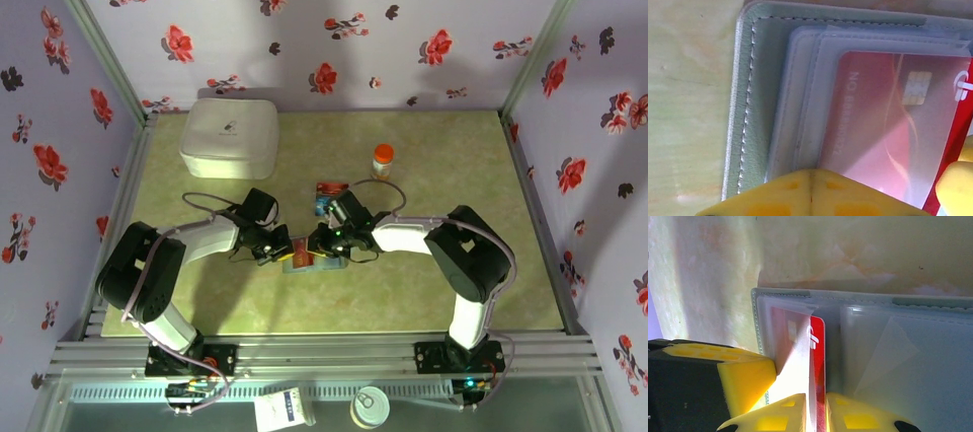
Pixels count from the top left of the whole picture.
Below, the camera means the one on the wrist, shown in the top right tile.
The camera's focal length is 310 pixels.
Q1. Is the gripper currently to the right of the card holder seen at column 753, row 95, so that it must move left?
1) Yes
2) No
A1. 1) Yes

